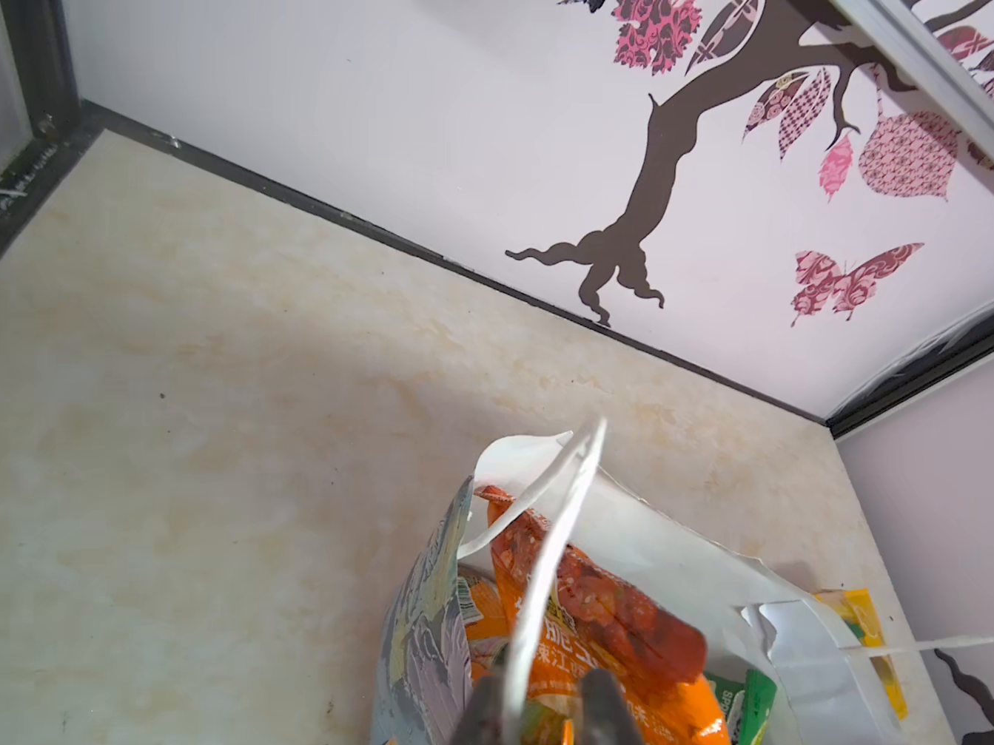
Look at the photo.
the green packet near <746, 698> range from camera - 26.5 cm
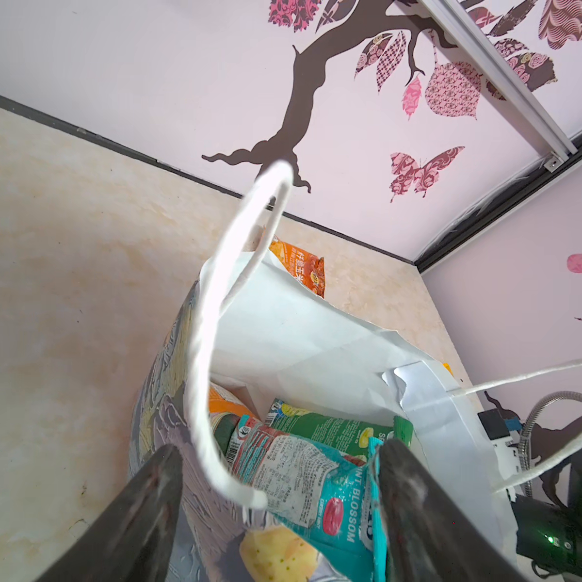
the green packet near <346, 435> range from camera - 27.5 cm
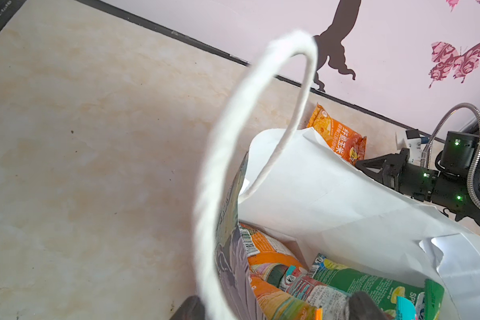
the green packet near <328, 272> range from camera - 29.6 cm
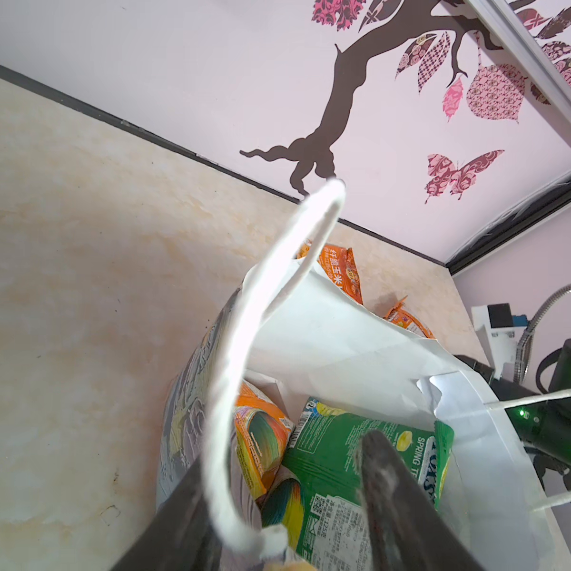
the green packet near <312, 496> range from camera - 24.8 cm
